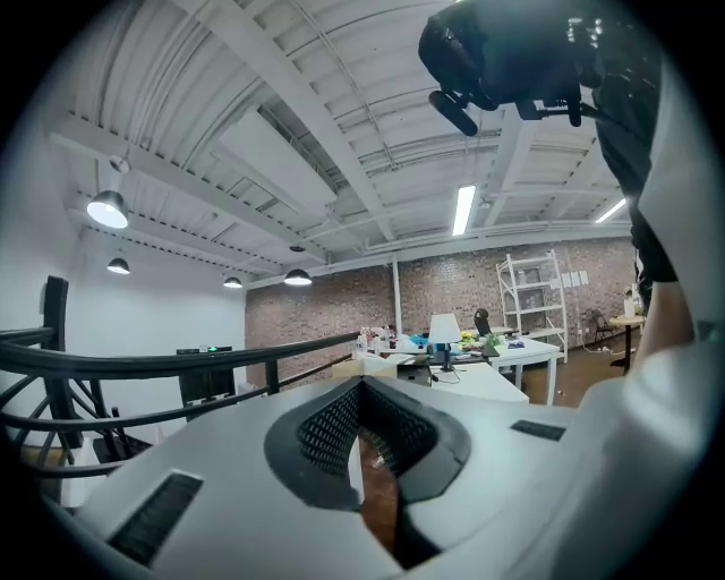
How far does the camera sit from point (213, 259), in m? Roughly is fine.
4.00 m
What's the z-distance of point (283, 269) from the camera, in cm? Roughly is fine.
531 cm
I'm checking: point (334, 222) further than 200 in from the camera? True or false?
false
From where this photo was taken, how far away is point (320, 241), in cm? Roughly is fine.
410 cm
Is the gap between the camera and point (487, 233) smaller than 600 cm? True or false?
true
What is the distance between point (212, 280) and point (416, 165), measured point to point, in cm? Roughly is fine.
585 cm
